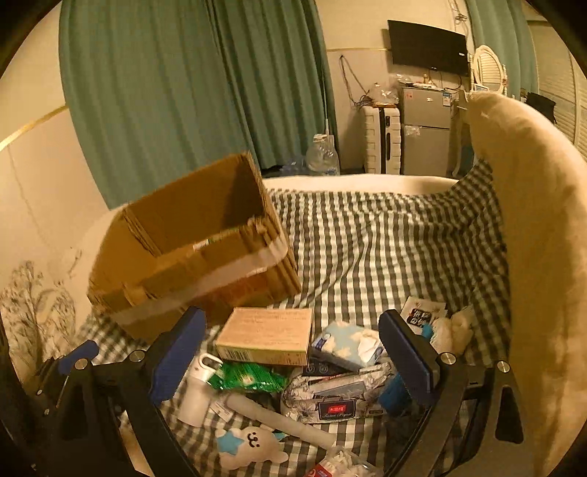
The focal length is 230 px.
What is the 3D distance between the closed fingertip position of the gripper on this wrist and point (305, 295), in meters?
0.19

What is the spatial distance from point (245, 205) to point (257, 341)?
283 mm

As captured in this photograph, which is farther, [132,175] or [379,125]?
[379,125]

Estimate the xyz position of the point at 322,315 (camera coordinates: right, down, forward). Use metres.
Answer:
(0.038, 0.092, 0.287)

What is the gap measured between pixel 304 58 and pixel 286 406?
7.224 ft

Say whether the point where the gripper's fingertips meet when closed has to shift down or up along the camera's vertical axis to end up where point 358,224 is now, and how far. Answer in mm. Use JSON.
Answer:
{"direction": "up", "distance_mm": 75}

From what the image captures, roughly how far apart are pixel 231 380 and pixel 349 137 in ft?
6.82

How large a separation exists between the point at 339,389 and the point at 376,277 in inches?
7.10

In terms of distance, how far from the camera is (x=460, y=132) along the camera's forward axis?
1325 millimetres

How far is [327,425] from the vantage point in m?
0.18

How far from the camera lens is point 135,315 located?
0.744 ft

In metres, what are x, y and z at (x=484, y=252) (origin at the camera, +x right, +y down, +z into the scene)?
(0.283, 0.010, 0.247)

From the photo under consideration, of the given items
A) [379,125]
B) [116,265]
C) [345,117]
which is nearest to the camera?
[116,265]

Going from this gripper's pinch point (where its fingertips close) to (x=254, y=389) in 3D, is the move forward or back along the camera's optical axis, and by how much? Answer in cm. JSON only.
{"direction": "forward", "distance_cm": 6.5}

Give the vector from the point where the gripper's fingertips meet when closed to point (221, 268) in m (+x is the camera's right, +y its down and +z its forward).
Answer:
(-0.078, -0.013, 0.104)

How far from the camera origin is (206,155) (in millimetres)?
1450

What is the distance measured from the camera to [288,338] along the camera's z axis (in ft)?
0.76

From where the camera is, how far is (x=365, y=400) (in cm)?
18.1

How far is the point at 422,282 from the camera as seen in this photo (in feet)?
0.96

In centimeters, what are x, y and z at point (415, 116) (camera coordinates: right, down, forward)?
(86.7, -92.3, 124.8)

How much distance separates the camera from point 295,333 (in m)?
0.23

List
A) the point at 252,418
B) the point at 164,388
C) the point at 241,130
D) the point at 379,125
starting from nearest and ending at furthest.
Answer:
1. the point at 164,388
2. the point at 252,418
3. the point at 379,125
4. the point at 241,130

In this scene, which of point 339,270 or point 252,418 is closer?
point 252,418

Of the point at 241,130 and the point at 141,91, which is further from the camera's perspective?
the point at 241,130

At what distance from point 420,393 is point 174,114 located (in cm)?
159.5

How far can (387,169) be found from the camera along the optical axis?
157.2 cm

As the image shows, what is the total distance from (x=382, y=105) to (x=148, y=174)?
5.146 feet
